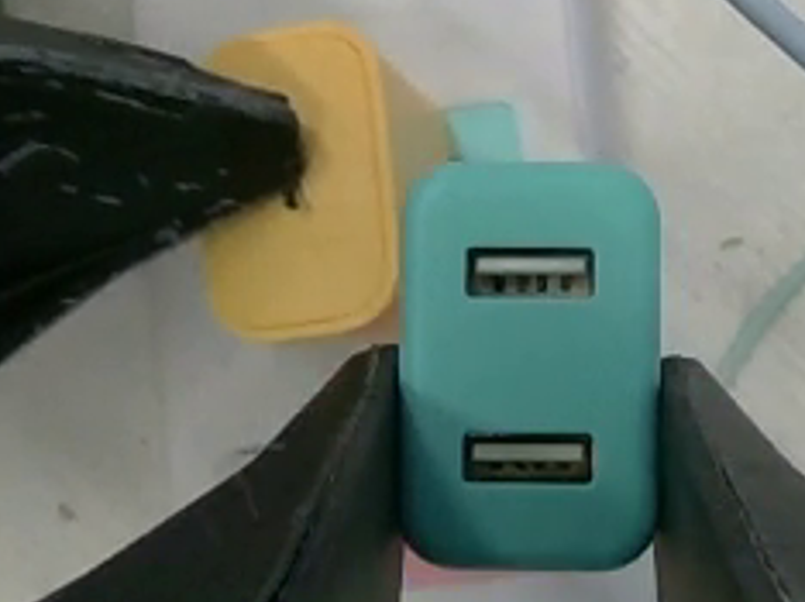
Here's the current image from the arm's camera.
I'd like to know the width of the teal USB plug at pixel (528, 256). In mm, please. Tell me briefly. To fit around the teal USB plug at pixel (528, 256), the fingers should spread 25 millimeters.
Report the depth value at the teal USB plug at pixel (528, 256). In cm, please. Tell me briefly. The camera is separated from the teal USB plug at pixel (528, 256) by 13 centimeters.
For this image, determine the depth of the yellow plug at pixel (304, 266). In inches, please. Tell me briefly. From the viewpoint of this photo, the yellow plug at pixel (304, 266) is 7 inches away.
